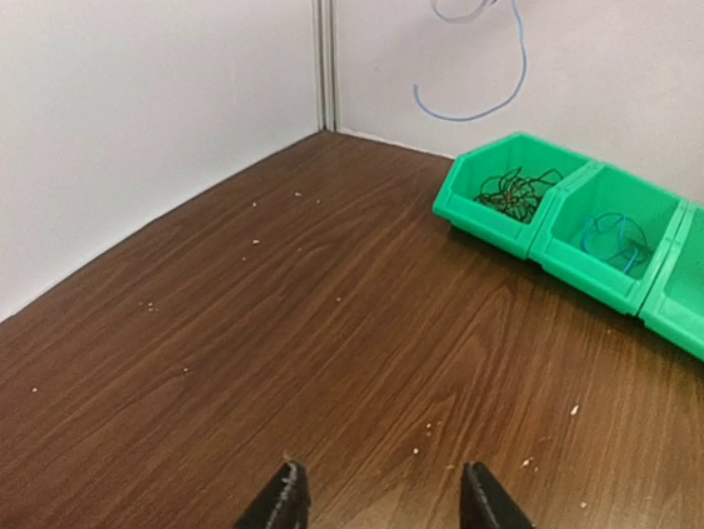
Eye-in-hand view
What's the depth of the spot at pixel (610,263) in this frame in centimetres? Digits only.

40.4

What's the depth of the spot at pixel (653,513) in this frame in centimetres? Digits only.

19.4

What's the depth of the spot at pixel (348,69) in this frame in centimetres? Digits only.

71.1

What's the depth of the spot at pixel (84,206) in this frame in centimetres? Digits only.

44.7

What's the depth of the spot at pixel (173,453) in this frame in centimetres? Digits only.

25.9

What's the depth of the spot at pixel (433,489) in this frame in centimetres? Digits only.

23.5

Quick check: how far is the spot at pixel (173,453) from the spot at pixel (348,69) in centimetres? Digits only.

67.4

